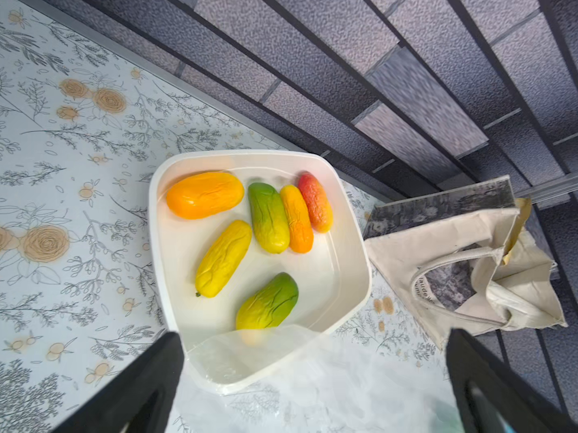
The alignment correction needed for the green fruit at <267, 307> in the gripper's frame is 6.1 cm to the left and 22.7 cm down.
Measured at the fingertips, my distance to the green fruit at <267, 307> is 31.6 cm.
